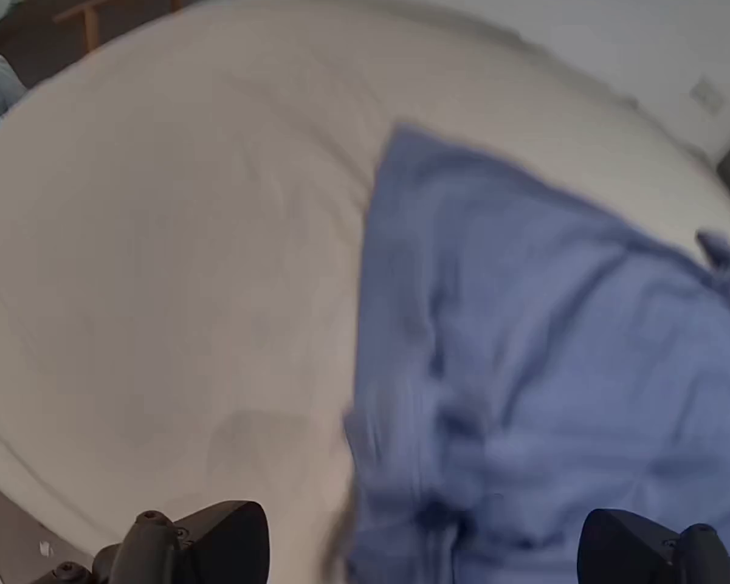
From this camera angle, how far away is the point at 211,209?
0.238 m

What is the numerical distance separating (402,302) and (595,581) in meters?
0.173

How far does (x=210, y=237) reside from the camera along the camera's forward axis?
0.224 m

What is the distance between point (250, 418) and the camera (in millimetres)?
164

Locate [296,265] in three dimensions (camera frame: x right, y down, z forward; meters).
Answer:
(-0.044, -0.018, 0.219)

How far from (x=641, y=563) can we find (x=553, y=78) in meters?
0.949

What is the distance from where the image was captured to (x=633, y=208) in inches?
14.03

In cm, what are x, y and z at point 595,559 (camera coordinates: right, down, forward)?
(6.0, 7.0, 5.7)

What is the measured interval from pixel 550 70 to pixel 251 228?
3.069 feet

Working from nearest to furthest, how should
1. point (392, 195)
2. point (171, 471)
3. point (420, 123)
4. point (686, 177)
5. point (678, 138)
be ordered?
point (171, 471), point (392, 195), point (420, 123), point (686, 177), point (678, 138)

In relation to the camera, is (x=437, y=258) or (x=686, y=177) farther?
(x=686, y=177)

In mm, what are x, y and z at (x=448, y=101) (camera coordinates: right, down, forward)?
(97, -252, 404)

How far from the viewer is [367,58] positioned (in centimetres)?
46.5

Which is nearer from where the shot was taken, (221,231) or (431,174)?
(221,231)

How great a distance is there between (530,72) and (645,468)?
2.675 ft

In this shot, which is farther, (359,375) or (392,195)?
(392,195)

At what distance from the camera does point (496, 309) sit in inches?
8.31

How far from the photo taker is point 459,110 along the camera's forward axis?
39.1 centimetres

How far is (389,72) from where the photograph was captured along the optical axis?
0.435 meters

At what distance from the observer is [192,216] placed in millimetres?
233

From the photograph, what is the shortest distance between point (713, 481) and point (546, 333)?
0.211 meters

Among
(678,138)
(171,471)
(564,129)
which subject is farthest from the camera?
(678,138)

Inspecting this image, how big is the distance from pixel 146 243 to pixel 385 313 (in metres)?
0.174
